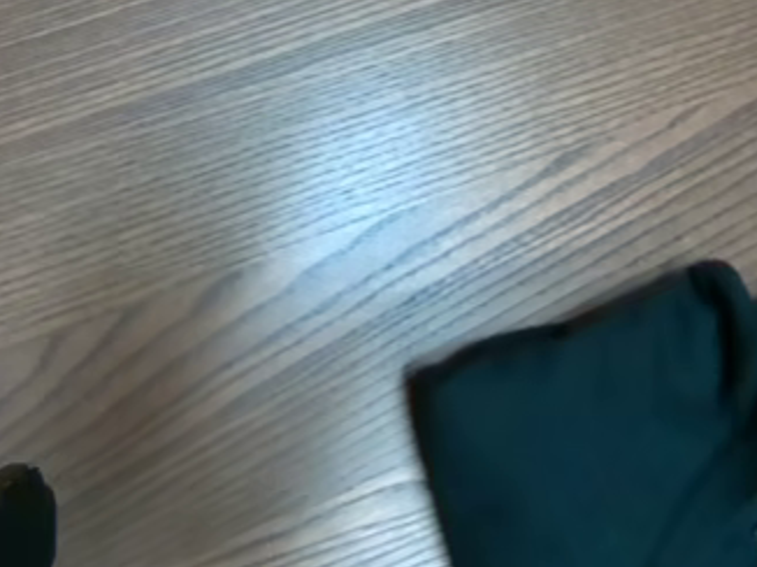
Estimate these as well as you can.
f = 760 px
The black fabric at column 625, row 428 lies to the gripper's right.
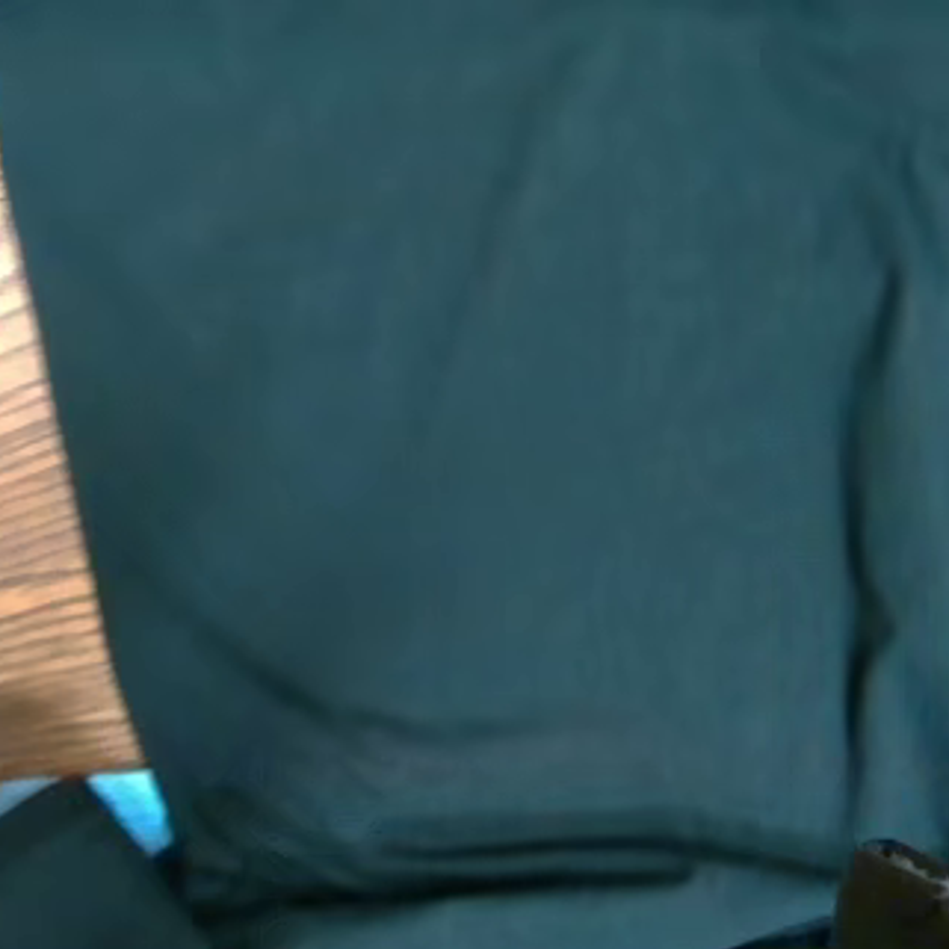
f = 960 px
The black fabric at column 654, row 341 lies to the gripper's right.
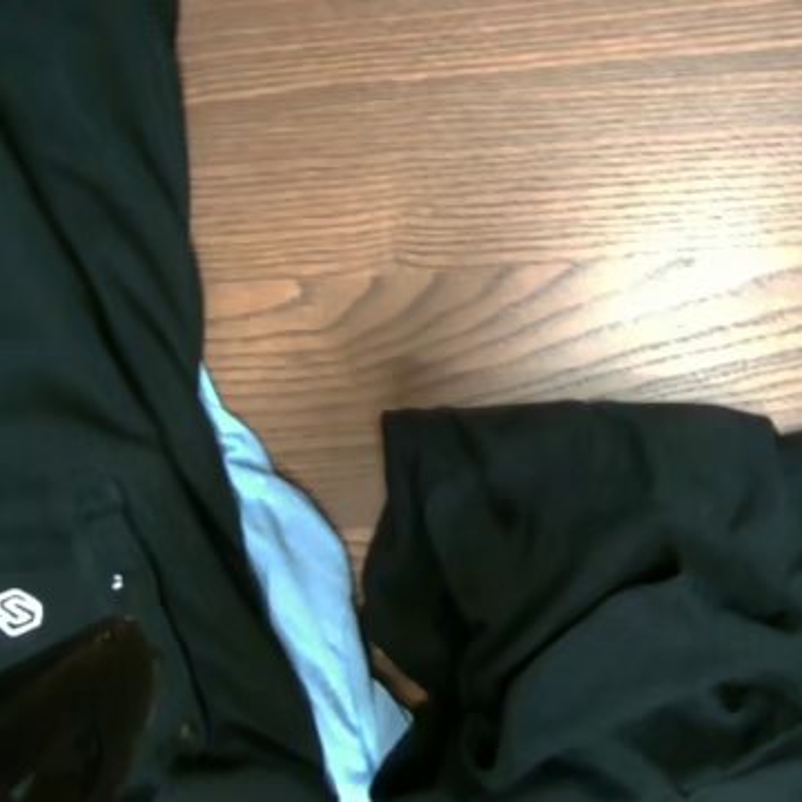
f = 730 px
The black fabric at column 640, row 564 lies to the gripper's right.
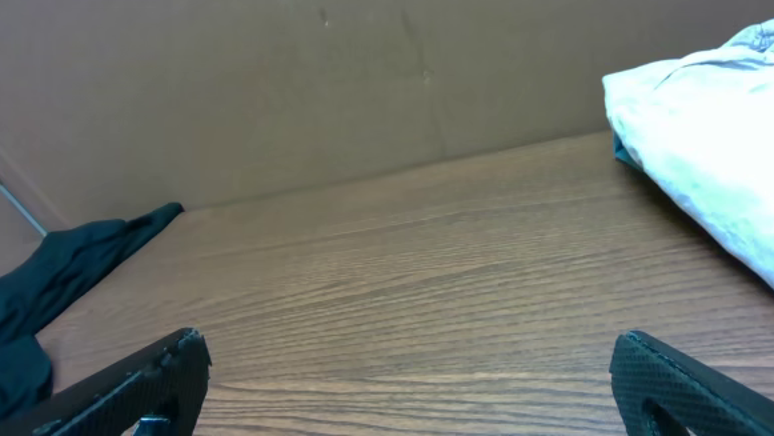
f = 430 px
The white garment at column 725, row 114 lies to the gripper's right.
